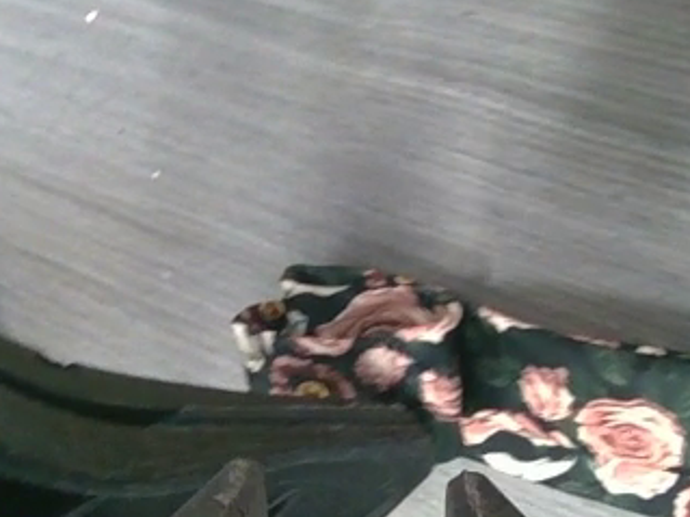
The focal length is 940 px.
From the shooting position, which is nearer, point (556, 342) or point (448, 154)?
point (556, 342)

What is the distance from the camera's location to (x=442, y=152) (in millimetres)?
219

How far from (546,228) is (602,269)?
15 millimetres

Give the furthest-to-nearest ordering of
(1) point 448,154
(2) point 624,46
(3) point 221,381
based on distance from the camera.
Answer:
1. (3) point 221,381
2. (1) point 448,154
3. (2) point 624,46

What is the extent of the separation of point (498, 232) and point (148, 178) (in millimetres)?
109

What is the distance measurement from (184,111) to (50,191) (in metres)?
0.066

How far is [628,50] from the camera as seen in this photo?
190mm

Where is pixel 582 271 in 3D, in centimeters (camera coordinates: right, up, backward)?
(5.3, -0.3, -20.8)

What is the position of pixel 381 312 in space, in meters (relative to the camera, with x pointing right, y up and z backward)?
(0.009, -0.013, -0.222)

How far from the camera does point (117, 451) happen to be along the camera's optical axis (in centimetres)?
15.6

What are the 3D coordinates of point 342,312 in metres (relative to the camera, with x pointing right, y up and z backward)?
(0.000, -0.013, -0.227)

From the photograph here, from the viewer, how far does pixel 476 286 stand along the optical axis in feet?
0.734

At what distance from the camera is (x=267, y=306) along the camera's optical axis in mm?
241

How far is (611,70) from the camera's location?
193mm

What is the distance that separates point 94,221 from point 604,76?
0.164m

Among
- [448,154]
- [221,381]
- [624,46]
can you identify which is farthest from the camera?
[221,381]

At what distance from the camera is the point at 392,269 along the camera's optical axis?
0.236 meters

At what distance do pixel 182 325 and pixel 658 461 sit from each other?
147mm

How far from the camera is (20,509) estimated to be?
0.472 feet

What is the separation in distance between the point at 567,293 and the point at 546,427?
0.101ft

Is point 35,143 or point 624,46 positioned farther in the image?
point 35,143

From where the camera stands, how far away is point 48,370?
0.167m

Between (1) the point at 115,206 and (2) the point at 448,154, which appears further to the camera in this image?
(1) the point at 115,206
